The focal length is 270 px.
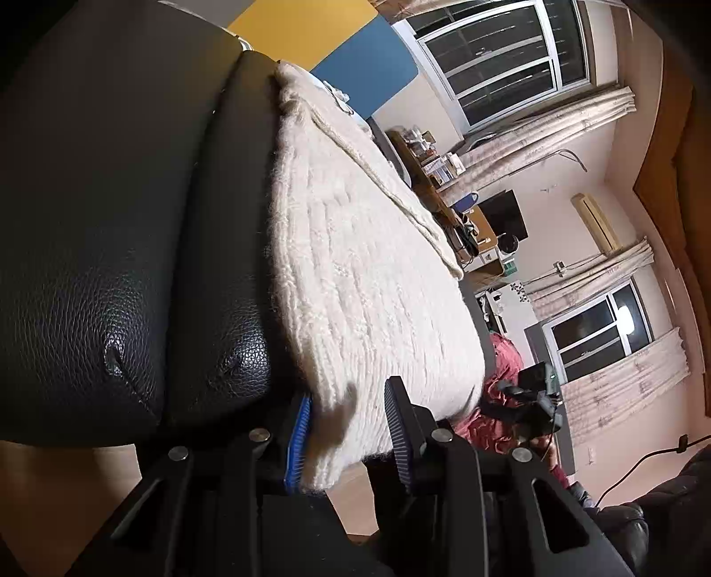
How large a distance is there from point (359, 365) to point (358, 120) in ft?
3.51

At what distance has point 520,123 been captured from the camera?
4.278 feet

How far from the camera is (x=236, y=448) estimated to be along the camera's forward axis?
70 mm

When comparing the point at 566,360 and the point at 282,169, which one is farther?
the point at 566,360

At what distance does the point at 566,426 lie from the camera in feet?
6.63

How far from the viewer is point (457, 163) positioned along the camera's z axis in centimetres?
147.7

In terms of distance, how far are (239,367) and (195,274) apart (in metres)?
0.04

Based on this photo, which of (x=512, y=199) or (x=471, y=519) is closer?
(x=471, y=519)

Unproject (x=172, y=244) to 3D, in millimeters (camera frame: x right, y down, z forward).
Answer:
(-77, -29, 99)

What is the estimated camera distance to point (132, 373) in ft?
0.22

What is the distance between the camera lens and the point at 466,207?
6.733 feet

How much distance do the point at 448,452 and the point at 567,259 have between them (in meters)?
3.44

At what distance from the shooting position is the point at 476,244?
79.19 inches

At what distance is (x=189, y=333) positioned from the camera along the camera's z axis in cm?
9.2

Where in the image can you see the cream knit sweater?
[365, 275]

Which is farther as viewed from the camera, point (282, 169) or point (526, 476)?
point (282, 169)

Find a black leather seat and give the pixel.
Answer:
(111, 222)

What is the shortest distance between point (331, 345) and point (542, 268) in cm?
334.6

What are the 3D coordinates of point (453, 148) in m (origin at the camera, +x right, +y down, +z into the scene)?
(0.738, -1.154, 1.607)
